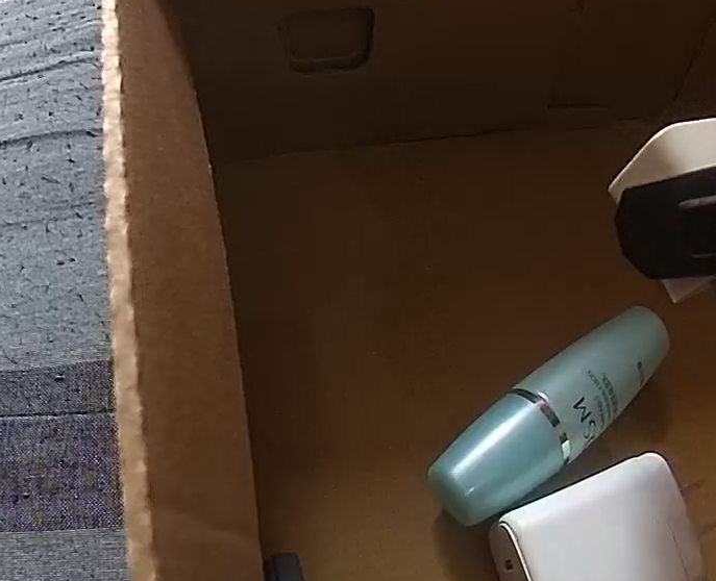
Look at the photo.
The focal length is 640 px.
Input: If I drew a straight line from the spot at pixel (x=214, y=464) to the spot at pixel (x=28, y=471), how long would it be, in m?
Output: 0.110
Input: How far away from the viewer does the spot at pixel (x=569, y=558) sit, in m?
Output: 0.139
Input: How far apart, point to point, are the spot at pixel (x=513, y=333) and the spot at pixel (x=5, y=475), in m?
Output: 0.160
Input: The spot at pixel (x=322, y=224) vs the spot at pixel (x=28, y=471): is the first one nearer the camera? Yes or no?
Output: No.
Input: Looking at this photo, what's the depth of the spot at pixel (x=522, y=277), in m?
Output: 0.211
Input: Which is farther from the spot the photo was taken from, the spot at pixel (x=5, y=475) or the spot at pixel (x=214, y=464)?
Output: spot at pixel (x=5, y=475)
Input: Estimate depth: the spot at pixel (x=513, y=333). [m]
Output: 0.199
